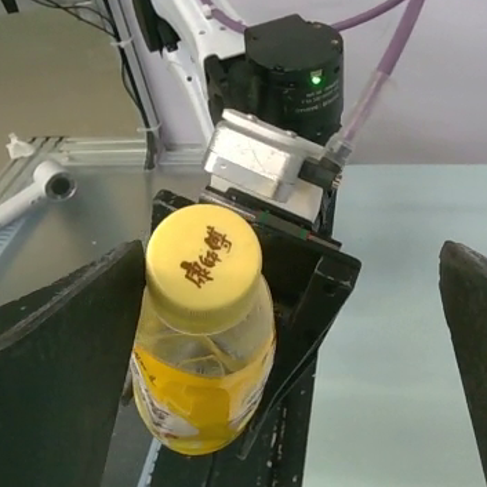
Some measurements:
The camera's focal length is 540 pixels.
I'm about to grab the yellow cap. How wide is it?
Options: 1.4 cm | 2.9 cm
2.9 cm
How far do you reckon the yellow cap located at (204, 251) is from the bottle located at (202, 359)?
Options: 4.2 cm | 15.4 cm | 8.0 cm | 29.5 cm
4.2 cm
